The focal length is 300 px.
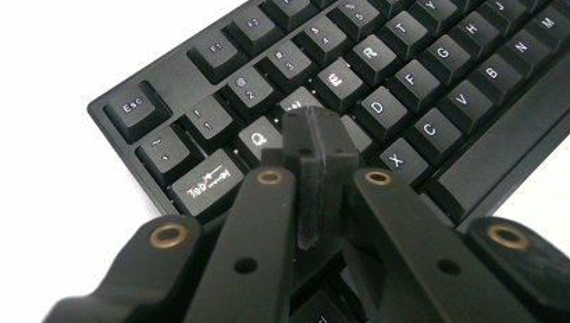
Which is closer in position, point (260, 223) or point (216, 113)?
point (260, 223)

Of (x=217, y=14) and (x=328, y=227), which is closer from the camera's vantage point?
(x=328, y=227)

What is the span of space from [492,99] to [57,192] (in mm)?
174

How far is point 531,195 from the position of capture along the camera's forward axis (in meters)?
0.124

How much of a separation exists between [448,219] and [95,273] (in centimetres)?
12.8

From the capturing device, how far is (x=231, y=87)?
0.112m

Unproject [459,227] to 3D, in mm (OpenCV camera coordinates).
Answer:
(62, 23, 105)

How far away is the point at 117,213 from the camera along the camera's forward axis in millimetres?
117

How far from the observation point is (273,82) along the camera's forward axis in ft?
0.386

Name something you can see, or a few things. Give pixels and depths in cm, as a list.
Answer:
- keyboard [409, 78]: 11.5 cm

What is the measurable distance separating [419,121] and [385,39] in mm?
39

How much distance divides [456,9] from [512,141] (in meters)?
0.060

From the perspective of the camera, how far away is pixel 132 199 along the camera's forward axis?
119 millimetres

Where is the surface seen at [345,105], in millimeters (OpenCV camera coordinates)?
(23, -21, 113)

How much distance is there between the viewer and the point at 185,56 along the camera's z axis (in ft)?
0.391

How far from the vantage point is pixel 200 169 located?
103mm

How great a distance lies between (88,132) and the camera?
127 mm
